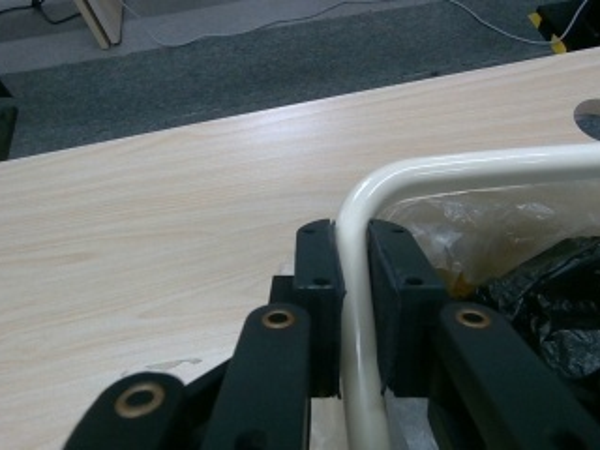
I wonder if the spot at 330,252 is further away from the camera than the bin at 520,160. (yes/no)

no

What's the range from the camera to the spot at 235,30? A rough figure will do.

roughly 1.47 m

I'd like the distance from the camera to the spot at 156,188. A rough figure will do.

roughly 0.34 m

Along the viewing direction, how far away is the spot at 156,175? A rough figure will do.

roughly 0.34 m

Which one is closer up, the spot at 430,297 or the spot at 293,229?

the spot at 430,297

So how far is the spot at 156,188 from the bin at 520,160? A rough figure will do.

roughly 0.28 m

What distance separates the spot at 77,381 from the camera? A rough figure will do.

roughly 0.27 m

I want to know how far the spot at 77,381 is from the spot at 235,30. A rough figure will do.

roughly 1.45 m

